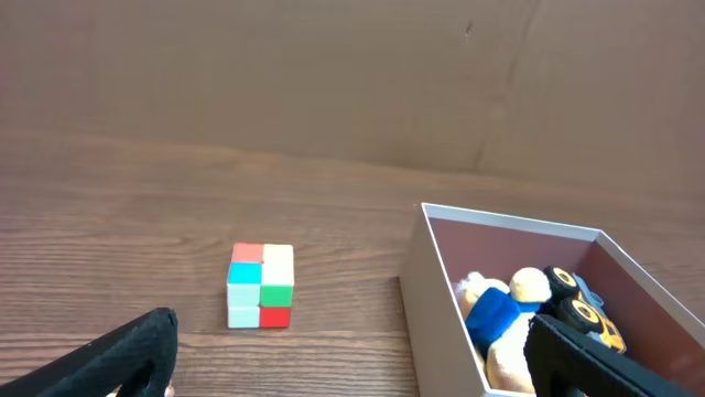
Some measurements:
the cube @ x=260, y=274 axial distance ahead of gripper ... 0.15 m
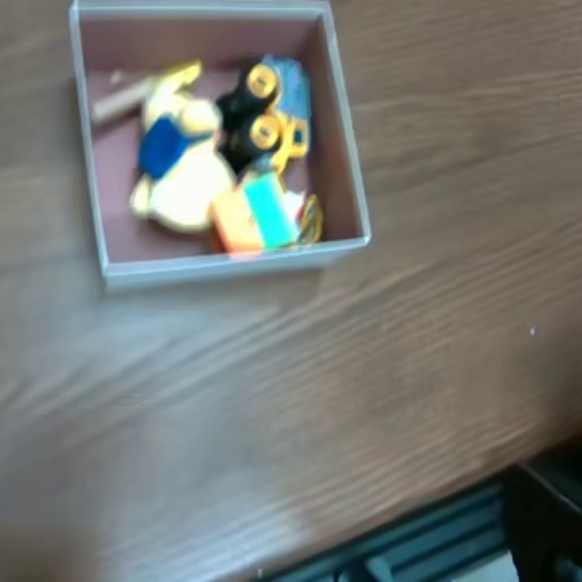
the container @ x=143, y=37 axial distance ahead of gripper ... 0.38 m
